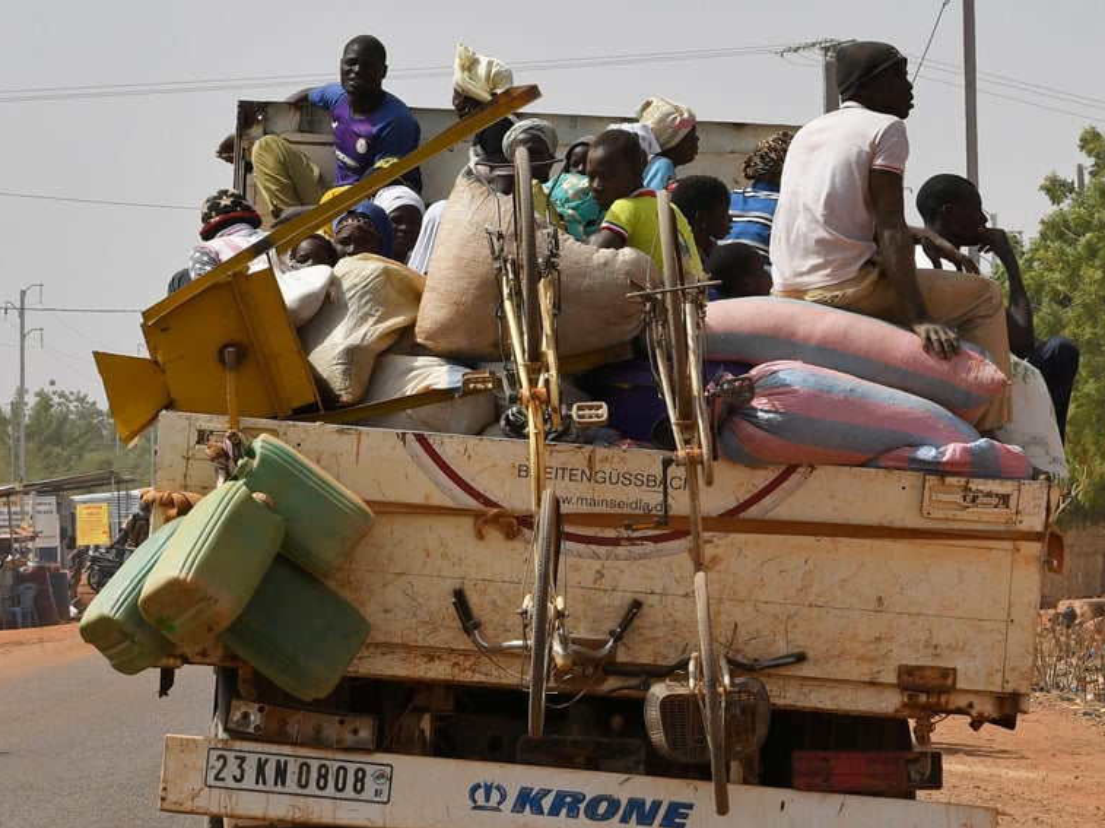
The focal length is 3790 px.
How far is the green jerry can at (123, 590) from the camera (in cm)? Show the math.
Endpoints: (164, 524), (155, 667)
True size ≈ 32.8 cm
Size in pixels = √((164 - 155)² + (667 - 524)²) = 143 px
Distance = focal length × true size / size in pixels = 3790 × 32.8 / 143 = 869.3 cm
